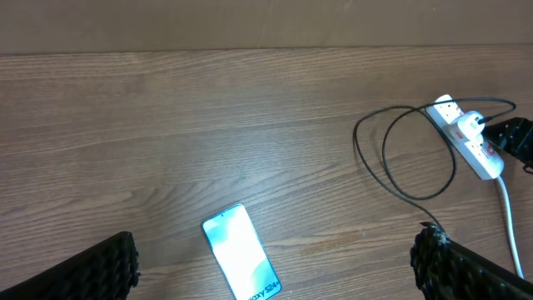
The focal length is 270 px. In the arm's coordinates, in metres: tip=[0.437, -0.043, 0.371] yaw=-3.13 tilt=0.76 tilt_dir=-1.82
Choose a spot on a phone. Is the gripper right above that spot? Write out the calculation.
Phone: at (231, 237)
Going straight down, the gripper lands at: (211, 230)
Offset right in the picture ≈ 0.034 m
Offset up in the picture ≈ -0.010 m
Picture right, in the arm's axes = (cos(yaw), sin(yaw)) = (cos(-3.13), sin(-3.13)) = (-1.000, -0.012)
Picture up, in the arm's axes = (-sin(yaw), cos(yaw)) = (0.012, -1.000)
Move = offset right × picture right + offset up × picture up = 0.034 × (-1.000, -0.012) + (-0.010) × (0.012, -1.000) = (-0.034, 0.010) m
Goal = tip + move = (0.437, -0.043) + (-0.034, 0.010) = (0.403, -0.033) m
Distance to move = √((-0.034)² + 0.010²) = 0.035 m
Lined up (within 0.02 m)? 0.035 ≥ 0.02, so no
